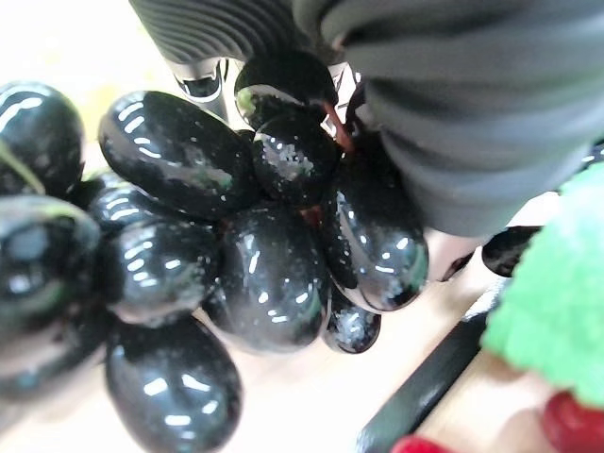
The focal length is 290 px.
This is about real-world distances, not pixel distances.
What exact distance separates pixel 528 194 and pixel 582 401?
7.8cm

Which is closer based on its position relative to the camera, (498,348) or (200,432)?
(200,432)

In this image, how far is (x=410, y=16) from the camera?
42 mm

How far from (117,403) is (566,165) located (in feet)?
0.36

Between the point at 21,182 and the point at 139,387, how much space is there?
0.05m

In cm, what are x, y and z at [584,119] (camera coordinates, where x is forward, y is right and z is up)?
(4.7, 4.4, 2.0)

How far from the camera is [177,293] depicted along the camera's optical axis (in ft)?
0.20

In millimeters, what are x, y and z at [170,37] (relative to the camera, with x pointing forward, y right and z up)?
(70, -32, 49)

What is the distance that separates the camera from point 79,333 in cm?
6.1

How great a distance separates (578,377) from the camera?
8.9cm

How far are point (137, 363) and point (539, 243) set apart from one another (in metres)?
0.12

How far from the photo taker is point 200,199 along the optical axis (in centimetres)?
6.6

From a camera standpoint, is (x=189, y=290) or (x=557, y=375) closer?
(x=189, y=290)

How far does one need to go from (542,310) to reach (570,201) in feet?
0.12

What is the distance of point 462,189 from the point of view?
0.206 ft

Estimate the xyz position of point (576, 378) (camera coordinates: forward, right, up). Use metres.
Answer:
(0.090, 0.082, -0.041)

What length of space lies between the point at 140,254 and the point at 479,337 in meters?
0.12

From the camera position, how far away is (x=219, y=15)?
0.210ft

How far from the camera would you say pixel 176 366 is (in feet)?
0.21

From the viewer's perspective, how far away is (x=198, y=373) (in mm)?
65

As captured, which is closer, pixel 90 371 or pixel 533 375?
pixel 90 371
